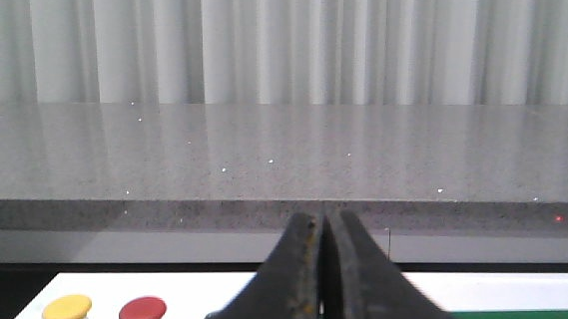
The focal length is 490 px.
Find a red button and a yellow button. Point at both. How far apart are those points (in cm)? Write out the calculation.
Red button: pixel (143, 312), depth ≈ 40.9 cm
Yellow button: pixel (67, 310), depth ≈ 41.3 cm
Gap in the image plane ≈ 6.5 cm
Depth gap = 41.3 - 40.9 = 0.4 cm
Straight-line distance = sqrt(gap in the image plane^2 + depth gap^2) = sqrt(6.5^2 + 0.4^2) = 6.5 cm
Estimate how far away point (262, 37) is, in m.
1.12
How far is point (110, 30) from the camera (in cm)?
113.0
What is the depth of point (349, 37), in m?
1.15
